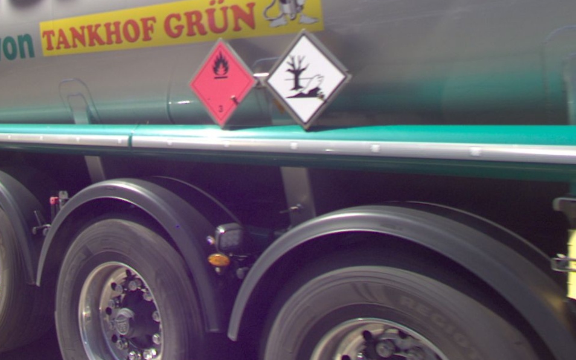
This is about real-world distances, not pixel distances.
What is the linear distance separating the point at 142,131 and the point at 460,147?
1384 millimetres

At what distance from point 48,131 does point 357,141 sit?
5.64 feet

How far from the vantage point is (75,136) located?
2.85 metres

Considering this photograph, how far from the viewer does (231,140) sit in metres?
2.36

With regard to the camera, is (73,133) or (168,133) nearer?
(168,133)

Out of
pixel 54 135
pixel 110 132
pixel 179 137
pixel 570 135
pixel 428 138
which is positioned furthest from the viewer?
pixel 54 135

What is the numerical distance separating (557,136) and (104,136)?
182 cm

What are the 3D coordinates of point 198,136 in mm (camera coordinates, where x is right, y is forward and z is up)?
(-373, 2498, 175)

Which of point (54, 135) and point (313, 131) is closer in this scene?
point (313, 131)

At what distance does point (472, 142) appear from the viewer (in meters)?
1.94

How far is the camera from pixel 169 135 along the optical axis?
8.46 feet

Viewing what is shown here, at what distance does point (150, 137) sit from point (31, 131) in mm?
963

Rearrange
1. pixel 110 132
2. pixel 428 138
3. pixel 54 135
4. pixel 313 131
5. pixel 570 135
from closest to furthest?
pixel 570 135 → pixel 428 138 → pixel 313 131 → pixel 110 132 → pixel 54 135

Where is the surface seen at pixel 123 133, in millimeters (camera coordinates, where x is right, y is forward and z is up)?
(-753, 2702, 199)

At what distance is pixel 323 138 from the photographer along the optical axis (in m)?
2.16

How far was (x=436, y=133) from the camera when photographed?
2.03 m

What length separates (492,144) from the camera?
1.91m

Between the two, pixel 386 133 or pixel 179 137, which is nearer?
pixel 386 133

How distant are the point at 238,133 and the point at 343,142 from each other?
0.45 meters

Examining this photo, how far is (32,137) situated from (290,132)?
1587mm

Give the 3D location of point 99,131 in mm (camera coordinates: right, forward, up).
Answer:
(-899, 2789, 216)

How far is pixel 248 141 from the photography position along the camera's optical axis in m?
2.33

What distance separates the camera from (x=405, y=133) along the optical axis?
6.75 feet
